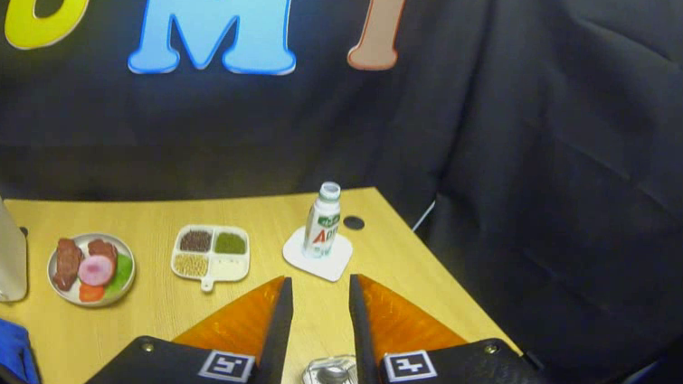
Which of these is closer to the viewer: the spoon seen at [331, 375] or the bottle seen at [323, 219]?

the spoon

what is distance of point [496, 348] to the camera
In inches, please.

2.8 in

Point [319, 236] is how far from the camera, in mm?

585 mm

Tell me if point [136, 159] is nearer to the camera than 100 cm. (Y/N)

Y

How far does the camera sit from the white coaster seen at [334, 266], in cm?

61.2 cm

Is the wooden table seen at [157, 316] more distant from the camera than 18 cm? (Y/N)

Y

